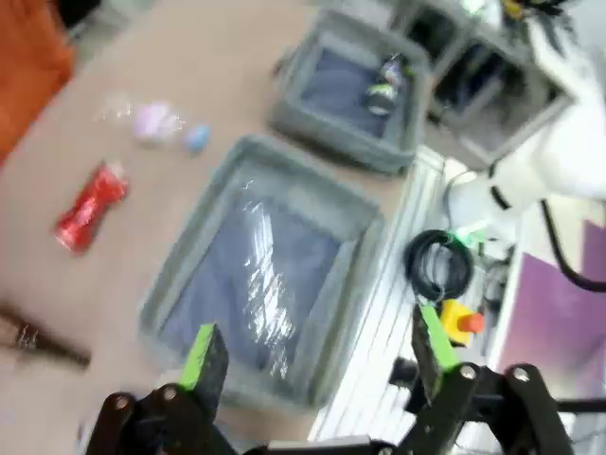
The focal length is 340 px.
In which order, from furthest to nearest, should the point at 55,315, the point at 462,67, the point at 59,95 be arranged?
1. the point at 462,67
2. the point at 59,95
3. the point at 55,315

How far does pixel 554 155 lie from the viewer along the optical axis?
427mm

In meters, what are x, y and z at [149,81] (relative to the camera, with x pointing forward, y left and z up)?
(0.490, 0.253, 0.248)

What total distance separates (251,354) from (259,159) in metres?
0.243

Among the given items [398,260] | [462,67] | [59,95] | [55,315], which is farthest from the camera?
[462,67]

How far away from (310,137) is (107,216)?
31.0 centimetres

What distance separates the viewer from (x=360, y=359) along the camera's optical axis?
1.931ft

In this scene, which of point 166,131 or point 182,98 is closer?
point 166,131

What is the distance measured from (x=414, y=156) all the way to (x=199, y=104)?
0.341m

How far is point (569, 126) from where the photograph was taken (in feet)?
1.323

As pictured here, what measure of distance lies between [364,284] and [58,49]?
72.4 centimetres

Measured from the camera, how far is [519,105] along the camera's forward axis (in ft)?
7.105

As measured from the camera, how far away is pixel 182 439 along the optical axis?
0.239 feet

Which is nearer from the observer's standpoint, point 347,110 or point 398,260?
point 347,110

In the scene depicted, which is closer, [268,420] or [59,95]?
[268,420]

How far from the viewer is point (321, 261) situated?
1.538ft

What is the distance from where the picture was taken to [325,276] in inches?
18.22

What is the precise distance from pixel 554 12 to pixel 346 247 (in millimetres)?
2515

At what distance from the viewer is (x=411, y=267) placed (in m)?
0.664

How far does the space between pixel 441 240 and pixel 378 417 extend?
1.245 ft

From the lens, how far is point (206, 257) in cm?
42.5

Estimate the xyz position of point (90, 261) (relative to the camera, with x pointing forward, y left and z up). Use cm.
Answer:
(38.8, 27.7, -3.7)

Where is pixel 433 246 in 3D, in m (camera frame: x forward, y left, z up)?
(0.685, -0.273, -0.030)
